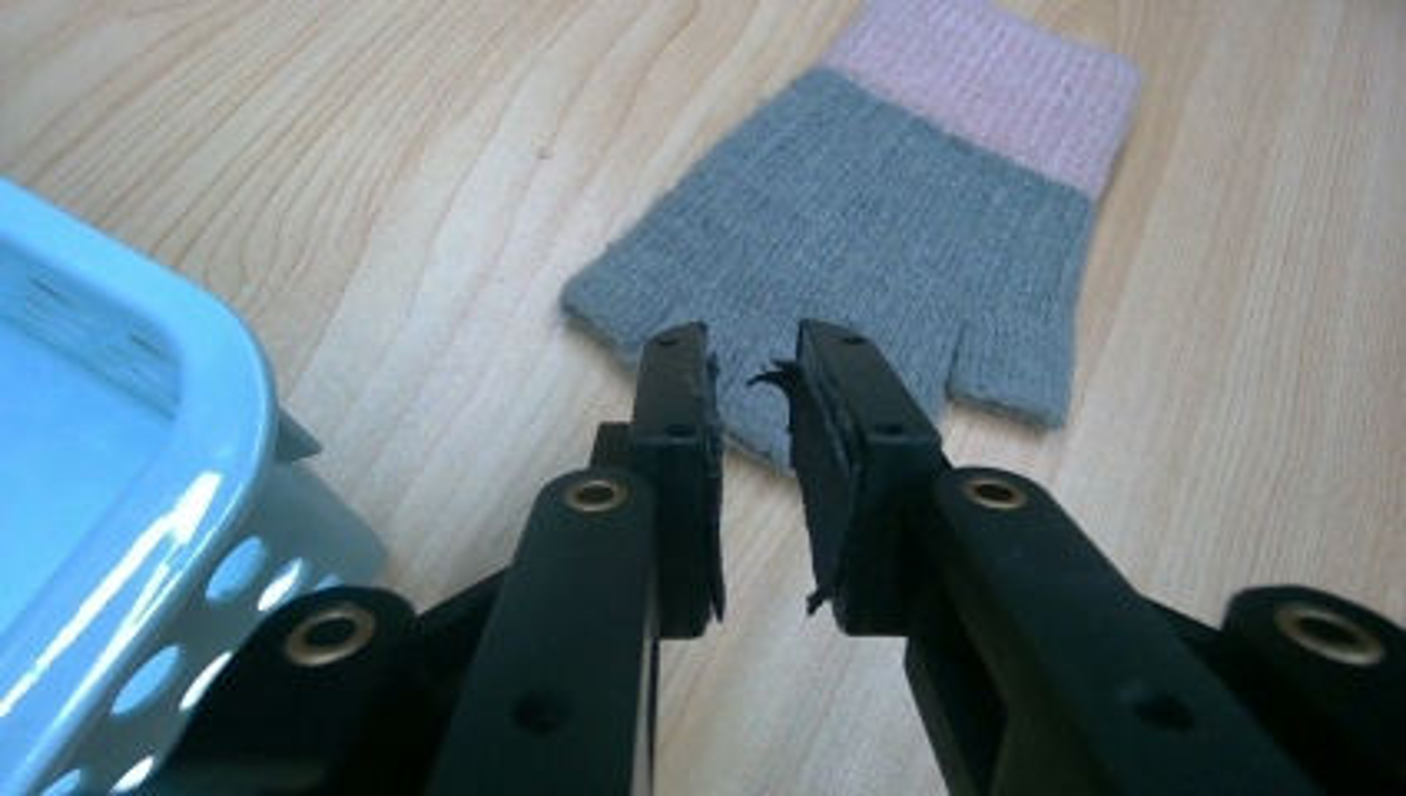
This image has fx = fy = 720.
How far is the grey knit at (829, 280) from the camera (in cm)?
17.5
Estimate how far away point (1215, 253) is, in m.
0.20
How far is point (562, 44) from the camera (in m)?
0.21
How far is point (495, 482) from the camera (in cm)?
15.3
